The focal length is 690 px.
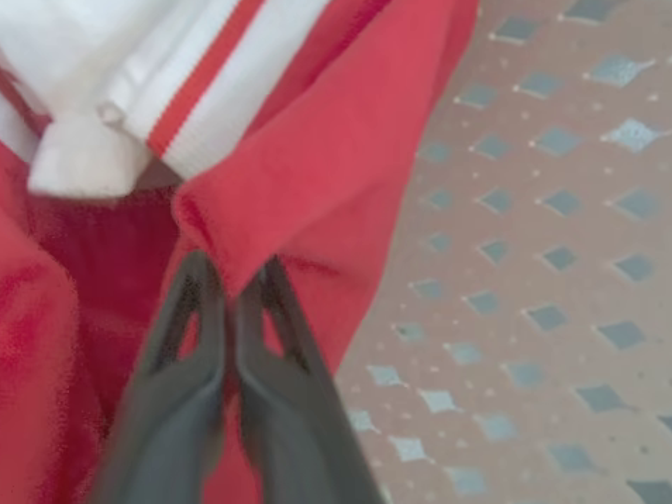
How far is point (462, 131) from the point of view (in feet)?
0.467

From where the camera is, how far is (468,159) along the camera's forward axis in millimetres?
144

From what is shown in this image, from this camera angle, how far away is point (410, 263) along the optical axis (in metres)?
0.155

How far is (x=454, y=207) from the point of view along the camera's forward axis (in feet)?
0.485

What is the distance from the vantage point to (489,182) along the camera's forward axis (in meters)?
0.142

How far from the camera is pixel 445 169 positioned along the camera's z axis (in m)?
0.147
